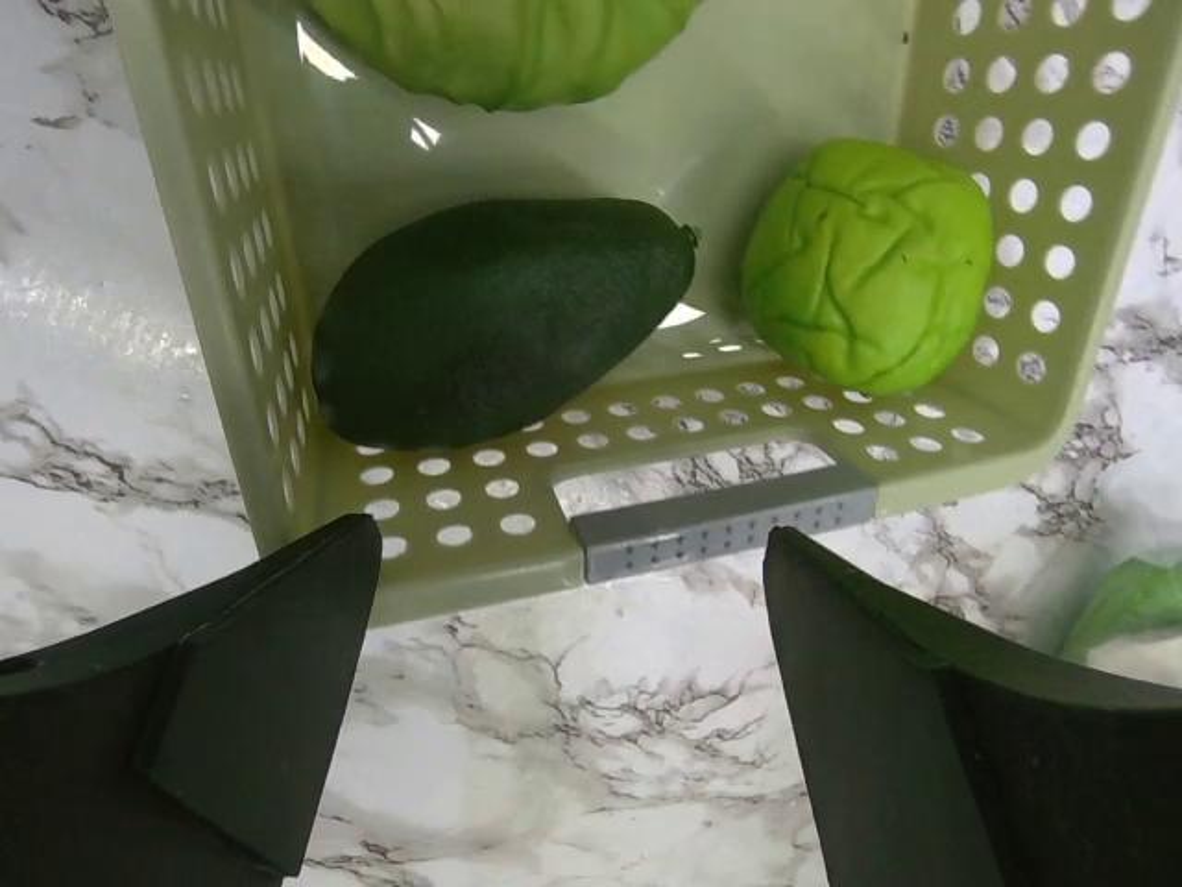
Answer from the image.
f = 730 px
Next: overall length of the dark green avocado near (486, 313).
a: 12 centimeters b: 5 centimeters c: 8 centimeters d: 19 centimeters
=> c
I need to know which of the dark green avocado near (486, 313) and the large pale green cabbage near (490, 54) is farther from the camera.
a: the dark green avocado b: the large pale green cabbage
=> a
narrower than 12 centimeters, the dark green avocado near (486, 313)?
a: Yes b: No
=> a
